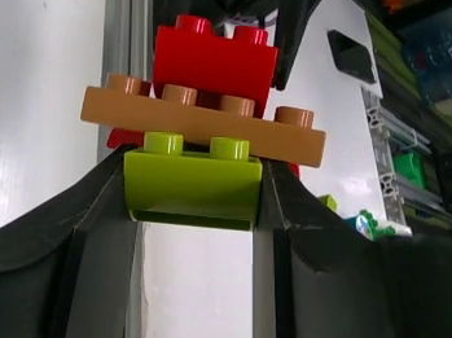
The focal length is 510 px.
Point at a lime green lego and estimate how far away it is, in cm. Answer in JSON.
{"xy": [209, 189], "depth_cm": 12.3}
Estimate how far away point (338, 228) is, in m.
0.09
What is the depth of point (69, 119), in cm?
39.3
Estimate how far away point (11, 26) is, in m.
0.38
